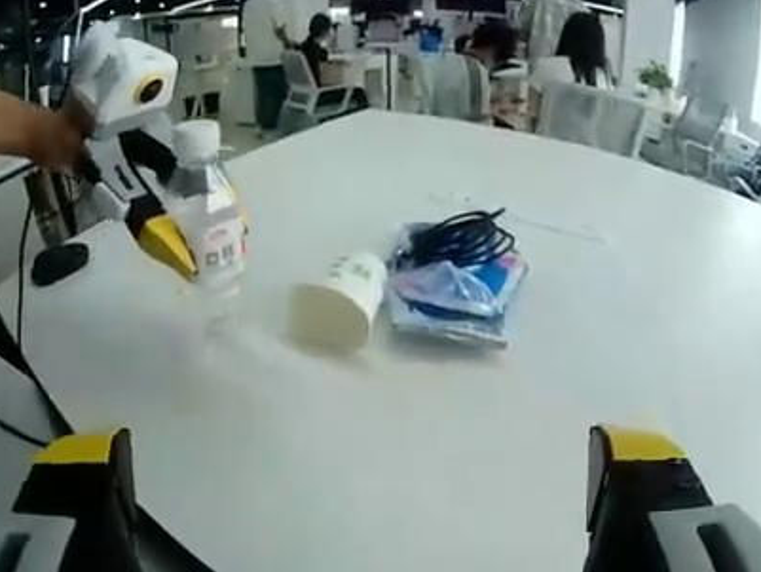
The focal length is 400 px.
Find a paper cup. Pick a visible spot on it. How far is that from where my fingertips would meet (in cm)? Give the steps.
Where the fingertips would meet: pixel (390, 422), depth ≈ 12.8 cm
Paper cup: pixel (338, 299), depth ≈ 32.1 cm
Ahead = object depth − fingertip depth = 32.1 − 12.8 = 19.3 cm
Right of the fingertips ≈ -2.6 cm
Down from the fingertips ≈ -2.3 cm
Straight-line distance = √(ahead² + right² + down²) = √(19.3² + (-2.6)² + (-2.3)²) = 19.6 cm
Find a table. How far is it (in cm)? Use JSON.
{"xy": [543, 441], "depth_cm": 25.0}
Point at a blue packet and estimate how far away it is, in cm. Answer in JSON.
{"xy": [456, 293], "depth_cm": 36.2}
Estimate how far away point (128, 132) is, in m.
0.27
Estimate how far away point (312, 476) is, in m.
0.24
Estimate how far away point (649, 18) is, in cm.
344.9
